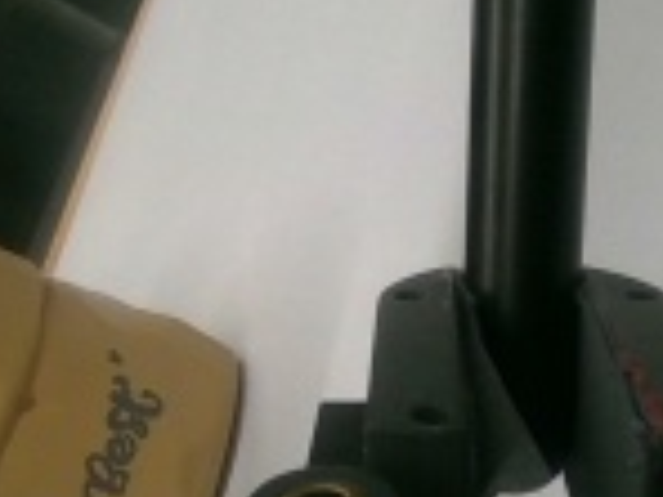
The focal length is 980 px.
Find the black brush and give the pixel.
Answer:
[526,38]

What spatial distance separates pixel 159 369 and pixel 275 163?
89mm

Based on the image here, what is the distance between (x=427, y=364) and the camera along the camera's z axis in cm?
8.7

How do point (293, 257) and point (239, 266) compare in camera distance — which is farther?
point (239, 266)

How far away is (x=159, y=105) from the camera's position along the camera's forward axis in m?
0.427

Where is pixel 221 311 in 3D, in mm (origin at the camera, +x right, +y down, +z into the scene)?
(-32, 19, 296)

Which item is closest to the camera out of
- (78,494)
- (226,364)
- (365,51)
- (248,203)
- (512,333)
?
(512,333)

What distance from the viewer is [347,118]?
282 millimetres

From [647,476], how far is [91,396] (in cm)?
18.0

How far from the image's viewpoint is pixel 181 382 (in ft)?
0.811

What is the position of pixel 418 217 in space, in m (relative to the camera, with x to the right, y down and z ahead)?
(0.021, -0.007, 0.232)

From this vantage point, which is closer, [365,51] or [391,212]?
[391,212]

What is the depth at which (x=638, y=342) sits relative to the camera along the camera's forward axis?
0.284 feet

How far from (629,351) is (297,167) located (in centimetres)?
21.5

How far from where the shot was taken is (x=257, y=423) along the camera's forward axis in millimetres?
252

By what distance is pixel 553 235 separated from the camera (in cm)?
9.8

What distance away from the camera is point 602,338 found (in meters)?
0.089

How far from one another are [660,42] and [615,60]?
0.43 inches
